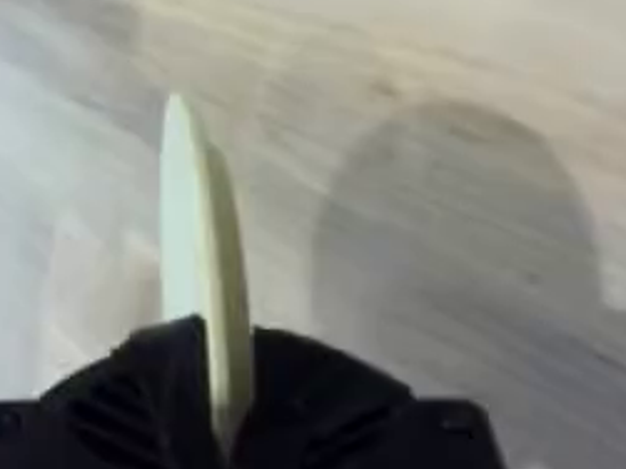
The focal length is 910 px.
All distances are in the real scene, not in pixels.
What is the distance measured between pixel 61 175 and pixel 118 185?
0.043 meters

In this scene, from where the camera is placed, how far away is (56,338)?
1.360 ft

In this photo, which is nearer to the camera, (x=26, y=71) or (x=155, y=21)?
(x=155, y=21)

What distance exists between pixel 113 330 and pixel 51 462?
25.3 cm

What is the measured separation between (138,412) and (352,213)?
163mm

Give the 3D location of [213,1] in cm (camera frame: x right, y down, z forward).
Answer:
(-3.8, -8.8, 34.7)

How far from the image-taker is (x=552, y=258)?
0.262 m

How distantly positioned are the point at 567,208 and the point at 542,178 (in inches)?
0.44

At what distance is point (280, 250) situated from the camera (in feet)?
1.070

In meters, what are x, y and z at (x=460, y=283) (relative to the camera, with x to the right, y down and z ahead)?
(0.044, 0.015, 0.281)

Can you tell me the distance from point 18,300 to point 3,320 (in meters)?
0.019

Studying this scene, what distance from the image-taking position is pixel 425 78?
0.288m

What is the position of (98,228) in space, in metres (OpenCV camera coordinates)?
(-0.095, -0.003, 0.395)

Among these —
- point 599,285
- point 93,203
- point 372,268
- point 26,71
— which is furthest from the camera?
point 26,71

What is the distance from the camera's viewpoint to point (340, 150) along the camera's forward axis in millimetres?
309

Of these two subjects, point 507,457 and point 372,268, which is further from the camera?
point 372,268

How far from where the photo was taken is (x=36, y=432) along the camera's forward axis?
0.145 meters

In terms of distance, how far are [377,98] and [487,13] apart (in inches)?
1.73

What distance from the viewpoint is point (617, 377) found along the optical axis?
25.1 centimetres

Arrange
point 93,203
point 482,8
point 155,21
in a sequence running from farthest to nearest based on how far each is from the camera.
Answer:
point 93,203 → point 155,21 → point 482,8

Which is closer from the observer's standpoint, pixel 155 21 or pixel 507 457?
pixel 507 457

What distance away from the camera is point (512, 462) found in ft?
0.885

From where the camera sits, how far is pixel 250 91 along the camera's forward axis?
33.5cm
